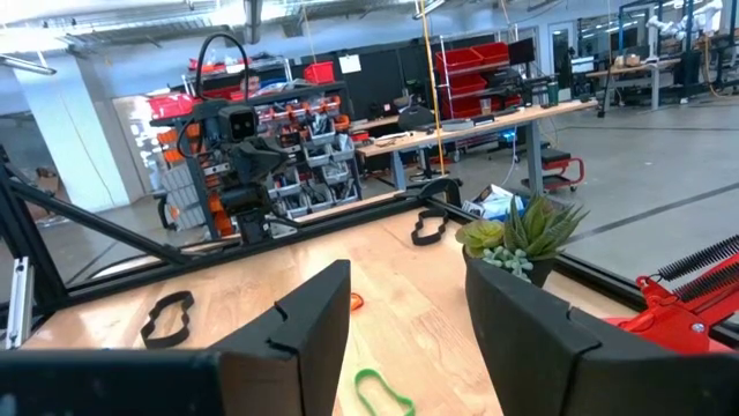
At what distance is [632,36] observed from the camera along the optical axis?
4.970 m

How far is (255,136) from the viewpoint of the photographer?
0.610 metres

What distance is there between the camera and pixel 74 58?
4428 millimetres

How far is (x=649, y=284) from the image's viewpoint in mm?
248

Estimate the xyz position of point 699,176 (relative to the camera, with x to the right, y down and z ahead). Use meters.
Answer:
(2.473, -0.252, 2.791)

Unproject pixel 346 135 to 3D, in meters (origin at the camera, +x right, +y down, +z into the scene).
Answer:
(-0.147, -0.445, 2.254)

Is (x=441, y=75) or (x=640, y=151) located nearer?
(x=640, y=151)

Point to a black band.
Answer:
(168, 318)

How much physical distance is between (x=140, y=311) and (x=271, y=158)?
1.047ft

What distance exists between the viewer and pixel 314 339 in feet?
0.220

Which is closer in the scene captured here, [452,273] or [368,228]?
[452,273]

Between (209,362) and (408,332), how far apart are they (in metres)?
0.392

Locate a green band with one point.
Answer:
(381,391)

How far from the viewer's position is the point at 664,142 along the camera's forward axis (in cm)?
380.2

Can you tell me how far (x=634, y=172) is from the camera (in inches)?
124.40

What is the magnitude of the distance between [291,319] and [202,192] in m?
2.623

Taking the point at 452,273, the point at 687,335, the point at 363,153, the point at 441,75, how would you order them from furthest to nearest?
the point at 441,75
the point at 363,153
the point at 452,273
the point at 687,335

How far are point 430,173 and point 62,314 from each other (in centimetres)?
324.1

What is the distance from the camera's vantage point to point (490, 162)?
417.8 cm
